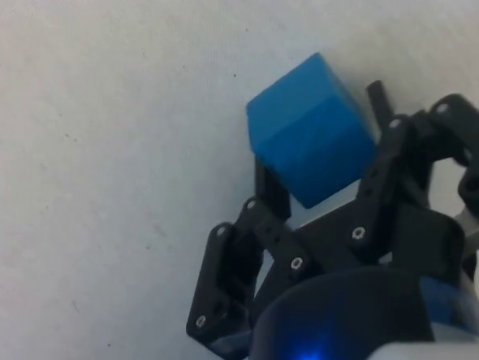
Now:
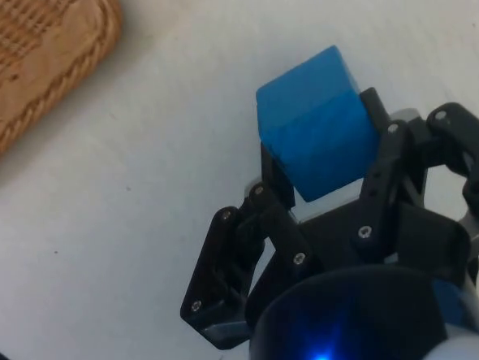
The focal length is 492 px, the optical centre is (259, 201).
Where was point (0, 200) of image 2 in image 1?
out of view
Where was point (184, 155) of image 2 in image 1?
[16, 203]
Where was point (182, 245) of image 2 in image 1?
[61, 309]
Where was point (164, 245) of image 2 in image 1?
[39, 313]
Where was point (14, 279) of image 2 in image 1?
out of view
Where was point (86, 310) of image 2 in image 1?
out of view
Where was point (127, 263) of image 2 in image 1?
[4, 341]
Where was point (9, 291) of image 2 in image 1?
out of view
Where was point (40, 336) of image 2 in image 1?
out of view
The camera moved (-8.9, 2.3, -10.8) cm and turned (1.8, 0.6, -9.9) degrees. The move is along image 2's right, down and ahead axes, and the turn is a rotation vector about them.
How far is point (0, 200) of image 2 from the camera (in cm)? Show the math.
Match in image 1: out of view, so can't triangulate
Depth ~ 44.9 cm
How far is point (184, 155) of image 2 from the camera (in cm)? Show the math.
Match in image 1: (16, 203)
Lens distortion: small
Corrected for the turn = (16, 203) rotated by (-1.8, -0.6, 9.9) degrees = (12, 176)
Parallax in x = 12 - 184 = -172 px
Pixels from centre = 12 - 259 = -247 px
Depth = (focal length * move right - pixels from centre * move ahead) / parallax = (492 * (-8.9) - (-247) * (-10.8)) / (-172) = (-4378.8 - 2667.6) / (-172) = -7046.4 / (-172) = 41.0 cm
